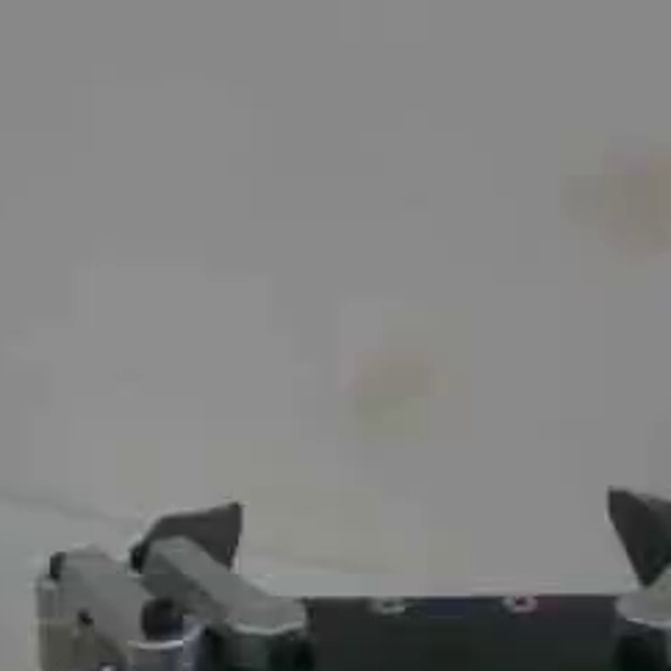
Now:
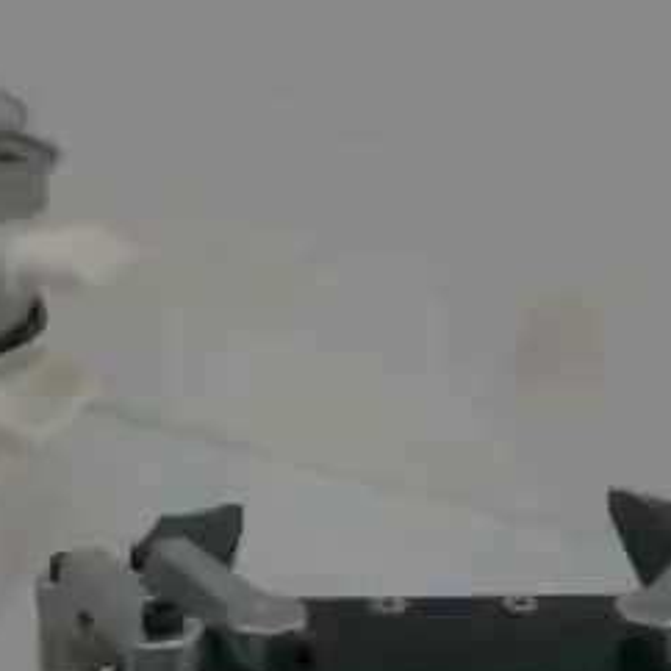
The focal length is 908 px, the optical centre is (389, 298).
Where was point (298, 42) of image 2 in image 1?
[131, 119]
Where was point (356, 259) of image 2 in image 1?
[196, 325]
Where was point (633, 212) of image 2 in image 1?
[458, 273]
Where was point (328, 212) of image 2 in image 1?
[168, 281]
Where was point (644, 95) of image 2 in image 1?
[462, 164]
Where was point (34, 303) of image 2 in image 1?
out of view
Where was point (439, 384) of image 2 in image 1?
[282, 443]
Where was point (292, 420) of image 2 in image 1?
[141, 484]
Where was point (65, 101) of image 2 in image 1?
out of view
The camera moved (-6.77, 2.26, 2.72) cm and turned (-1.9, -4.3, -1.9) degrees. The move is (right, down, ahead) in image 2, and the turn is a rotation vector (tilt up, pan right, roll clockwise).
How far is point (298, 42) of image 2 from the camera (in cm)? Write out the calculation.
In image 1: (131, 119)
Lens distortion: small
Corrected for the turn = (131, 119) rotated by (1.9, 4.3, 1.9) degrees = (208, 84)
Parallax in x = 208 - 298 = -90 px
Pixels from centre = 208 - 389 = -181 px
Depth = (focal length × move right - pixels from centre × move ahead) / parallax = (908 × (-6.77) - (-181) × 2.72) / (-90) = (-6147.16 - (-492.32)) / (-90) = -5654.84 / (-90) = 62.8 cm
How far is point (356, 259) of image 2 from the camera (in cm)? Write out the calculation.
In image 1: (196, 325)
Lens distortion: small
Corrected for the turn = (196, 325) rotated by (1.9, 4.3, 1.9) degrees = (266, 290)
Parallax in x = 266 - 356 = -90 px
Pixels from centre = 266 - 389 = -123 px
Depth = (focal length × move right - pixels from centre × move ahead) / parallax = (908 × (-6.77) - (-123) × 2.72) / (-90) = (-6147.16 - (-334.56)) / (-90) = -5812.6 / (-90) = 64.6 cm
